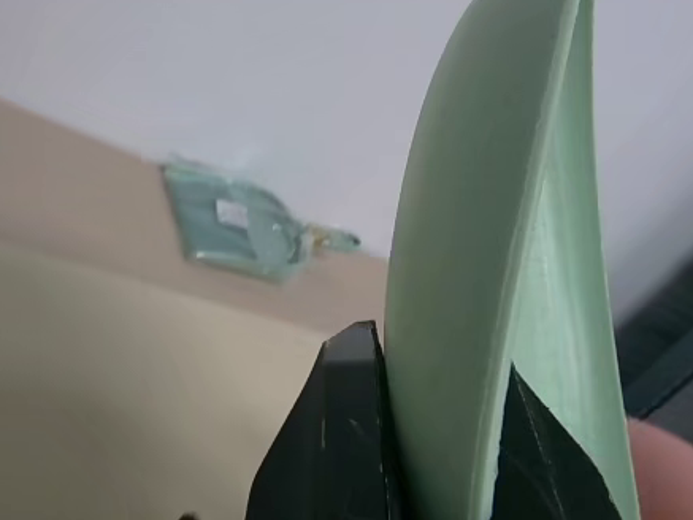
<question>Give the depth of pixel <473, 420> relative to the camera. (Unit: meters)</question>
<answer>0.060</answer>
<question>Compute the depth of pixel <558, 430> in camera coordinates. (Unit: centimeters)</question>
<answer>6.5</answer>
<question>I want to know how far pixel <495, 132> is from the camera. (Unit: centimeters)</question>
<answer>6.7</answer>
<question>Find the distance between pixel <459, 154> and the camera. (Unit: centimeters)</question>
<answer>7.0</answer>
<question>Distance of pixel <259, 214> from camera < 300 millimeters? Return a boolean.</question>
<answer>False</answer>
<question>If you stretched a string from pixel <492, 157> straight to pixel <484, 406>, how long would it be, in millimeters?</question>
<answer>26</answer>
